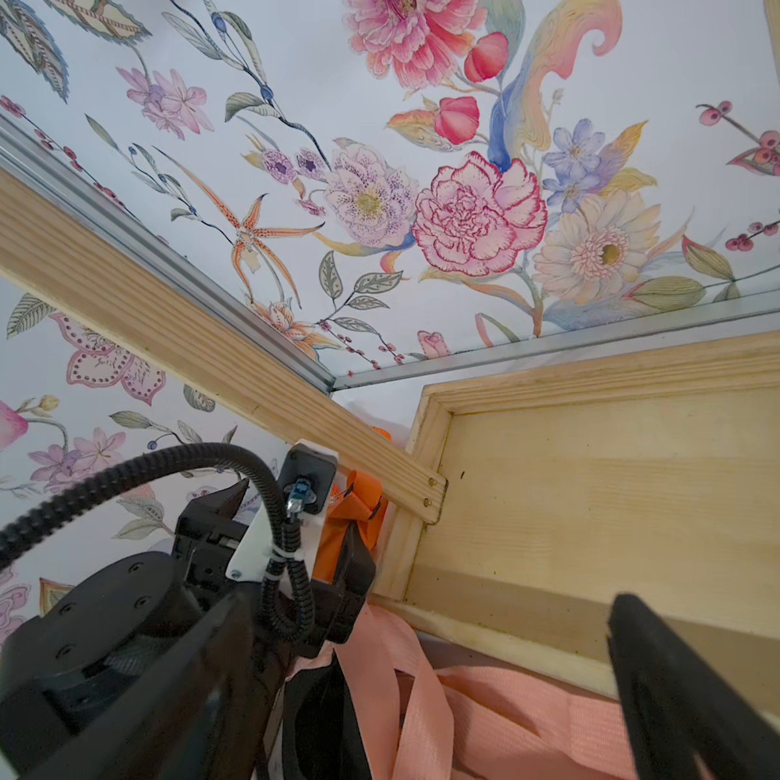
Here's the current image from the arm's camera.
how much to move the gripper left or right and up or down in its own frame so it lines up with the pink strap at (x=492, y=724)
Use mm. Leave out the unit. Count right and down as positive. (47, 278)
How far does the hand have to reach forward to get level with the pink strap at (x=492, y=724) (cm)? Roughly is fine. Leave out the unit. 12
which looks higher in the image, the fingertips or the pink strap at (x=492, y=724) the fingertips
